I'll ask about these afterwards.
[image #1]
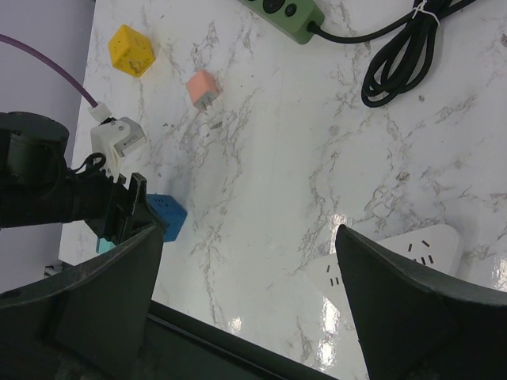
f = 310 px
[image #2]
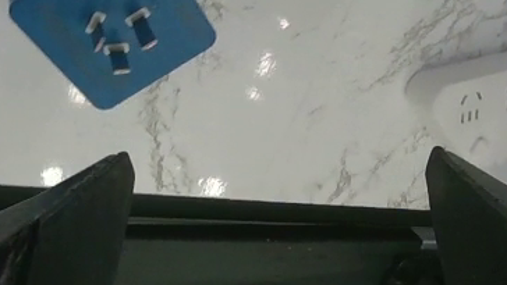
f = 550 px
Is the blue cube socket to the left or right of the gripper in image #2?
left
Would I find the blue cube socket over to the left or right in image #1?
left
